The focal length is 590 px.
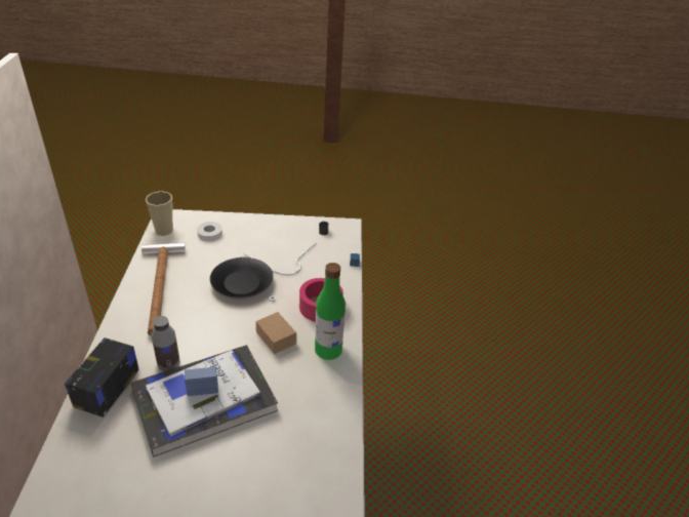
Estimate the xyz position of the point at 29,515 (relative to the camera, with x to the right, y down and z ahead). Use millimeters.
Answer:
(-526, 429, 955)

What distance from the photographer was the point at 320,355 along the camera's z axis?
1267 mm

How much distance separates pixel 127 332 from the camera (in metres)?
1.291

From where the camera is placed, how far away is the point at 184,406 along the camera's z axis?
110.8 cm

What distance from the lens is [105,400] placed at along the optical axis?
3.630 ft

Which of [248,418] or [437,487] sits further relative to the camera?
[437,487]

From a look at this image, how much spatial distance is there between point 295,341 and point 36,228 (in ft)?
2.665

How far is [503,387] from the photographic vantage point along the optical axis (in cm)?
217.8

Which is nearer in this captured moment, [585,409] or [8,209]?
[8,209]

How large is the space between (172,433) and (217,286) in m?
0.426

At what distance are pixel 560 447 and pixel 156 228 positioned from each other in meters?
1.458

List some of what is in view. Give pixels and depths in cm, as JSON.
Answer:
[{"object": "box", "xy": [103, 376], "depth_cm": 110.1}, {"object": "book", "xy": [206, 405], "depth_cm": 111.3}, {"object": "bottle", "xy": [165, 345], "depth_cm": 116.5}]

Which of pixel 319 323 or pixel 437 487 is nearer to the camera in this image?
pixel 319 323

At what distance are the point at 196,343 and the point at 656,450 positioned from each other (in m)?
1.585

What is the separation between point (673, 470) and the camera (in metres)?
1.958

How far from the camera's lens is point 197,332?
1.305 m

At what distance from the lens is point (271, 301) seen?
1398 mm

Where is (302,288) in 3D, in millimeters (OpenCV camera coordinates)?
(-97, 70, 1370)
